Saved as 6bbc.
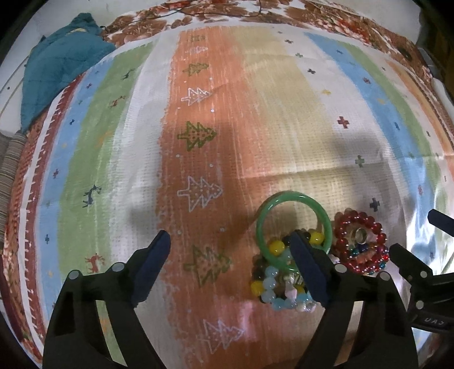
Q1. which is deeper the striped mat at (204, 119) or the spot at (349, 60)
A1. the spot at (349, 60)

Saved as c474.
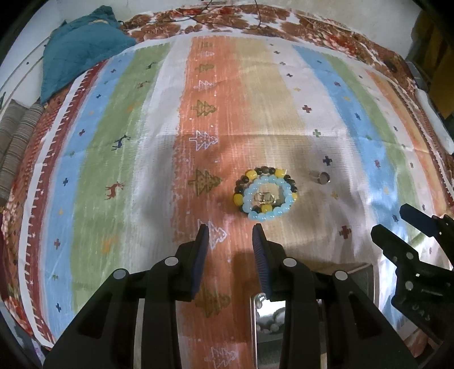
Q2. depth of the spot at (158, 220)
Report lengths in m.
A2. about 0.200 m

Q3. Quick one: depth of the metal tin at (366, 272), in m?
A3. about 0.135 m

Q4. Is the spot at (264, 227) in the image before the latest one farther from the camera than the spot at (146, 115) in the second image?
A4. no

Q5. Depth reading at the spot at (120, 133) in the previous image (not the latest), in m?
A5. about 0.193 m

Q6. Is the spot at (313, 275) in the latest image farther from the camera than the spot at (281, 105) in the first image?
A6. no

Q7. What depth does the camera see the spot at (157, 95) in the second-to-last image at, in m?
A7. about 0.210 m

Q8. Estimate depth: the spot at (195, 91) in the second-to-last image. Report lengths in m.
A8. about 0.209 m

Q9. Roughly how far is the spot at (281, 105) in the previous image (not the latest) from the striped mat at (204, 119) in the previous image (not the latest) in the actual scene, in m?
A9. about 0.099 m

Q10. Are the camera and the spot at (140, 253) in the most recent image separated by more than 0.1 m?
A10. yes

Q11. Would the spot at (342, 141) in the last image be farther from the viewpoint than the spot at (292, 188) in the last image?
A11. yes

